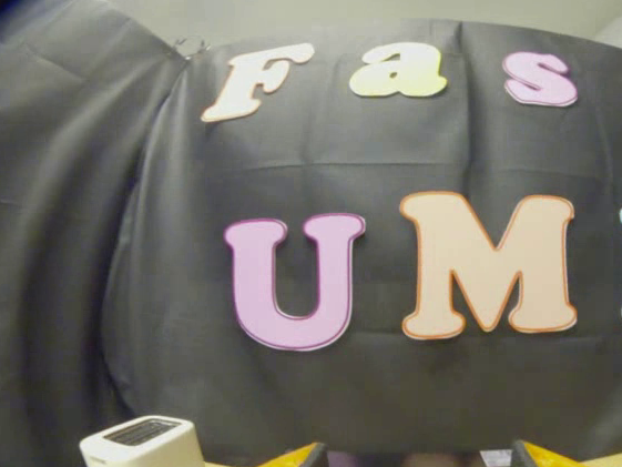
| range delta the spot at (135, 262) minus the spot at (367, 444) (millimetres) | 222 |
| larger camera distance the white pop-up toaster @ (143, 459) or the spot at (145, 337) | spot at (145, 337) |
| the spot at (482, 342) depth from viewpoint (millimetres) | 612 |
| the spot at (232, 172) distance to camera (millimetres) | 837 |
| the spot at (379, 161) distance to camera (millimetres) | 756 |
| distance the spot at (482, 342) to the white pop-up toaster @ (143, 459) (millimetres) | 652 |
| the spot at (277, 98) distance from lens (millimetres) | 872 |
